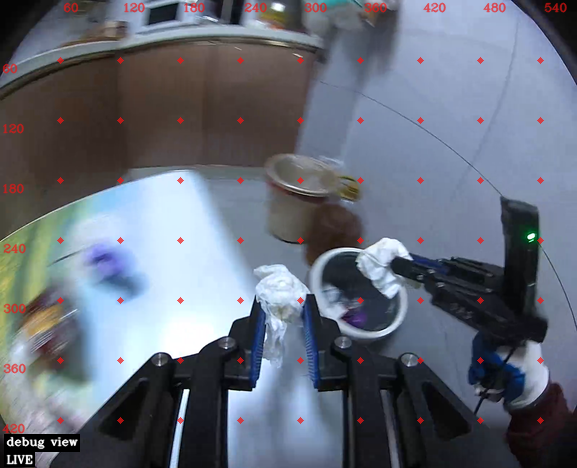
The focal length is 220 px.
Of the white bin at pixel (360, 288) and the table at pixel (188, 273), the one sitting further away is the white bin.
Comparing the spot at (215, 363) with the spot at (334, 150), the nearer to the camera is the spot at (215, 363).
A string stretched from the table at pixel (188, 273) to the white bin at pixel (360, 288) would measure 51.5 cm.
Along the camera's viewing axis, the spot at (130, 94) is 62.9 cm out.
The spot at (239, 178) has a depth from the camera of 110.0 cm.
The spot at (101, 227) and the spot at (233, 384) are 27.9 cm apart.
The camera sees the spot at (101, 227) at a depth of 21.5 cm.
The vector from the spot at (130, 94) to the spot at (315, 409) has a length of 117.0 cm.
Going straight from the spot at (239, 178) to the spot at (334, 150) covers 50.3 cm.
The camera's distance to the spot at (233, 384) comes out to 6.4 cm.
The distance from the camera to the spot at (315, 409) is 14.2 cm.
